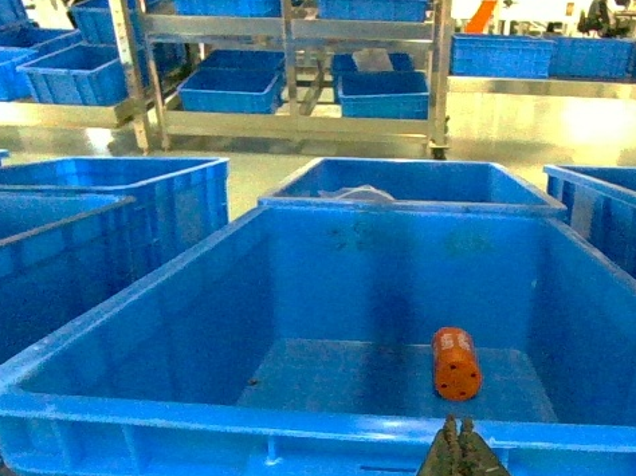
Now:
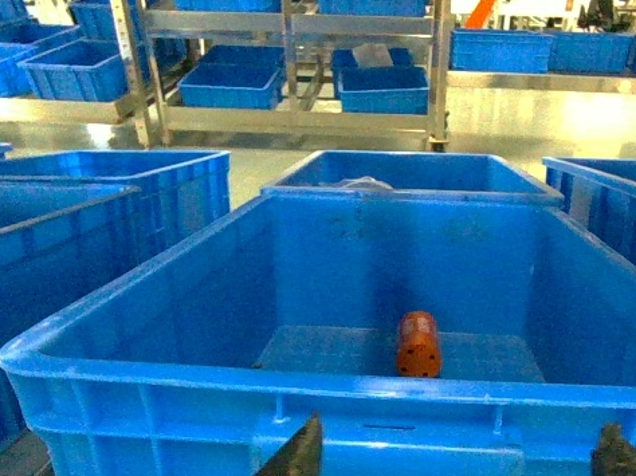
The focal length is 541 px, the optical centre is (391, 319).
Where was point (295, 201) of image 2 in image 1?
[293, 213]
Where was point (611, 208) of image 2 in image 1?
[614, 219]
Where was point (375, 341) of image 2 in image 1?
[373, 354]
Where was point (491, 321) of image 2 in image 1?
[493, 334]
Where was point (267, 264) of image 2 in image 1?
[264, 277]
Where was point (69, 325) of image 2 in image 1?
[50, 355]
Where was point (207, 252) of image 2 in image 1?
[201, 269]
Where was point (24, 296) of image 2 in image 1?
[13, 313]
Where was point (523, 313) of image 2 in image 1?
[525, 326]
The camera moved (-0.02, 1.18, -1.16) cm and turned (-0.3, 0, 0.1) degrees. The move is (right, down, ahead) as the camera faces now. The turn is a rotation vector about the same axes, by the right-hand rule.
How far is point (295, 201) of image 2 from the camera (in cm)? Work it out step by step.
Same point in image 1: (293, 213)
Lens distortion: small
With the camera's turn undone = (293, 213) rotated by (0.3, 0, -0.1) degrees = (293, 210)
Shift in y = 210 - 201 = 9 px, too small to triangulate
Depth ≈ 58.9 cm
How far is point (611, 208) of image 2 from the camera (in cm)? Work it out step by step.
Same point in image 1: (614, 219)
Lens distortion: small
With the camera's turn undone = (614, 219) rotated by (0.3, 0, -0.1) degrees = (614, 216)
Shift in y = 216 - 208 = 8 px, too small to triangulate
Depth ≈ 72.9 cm
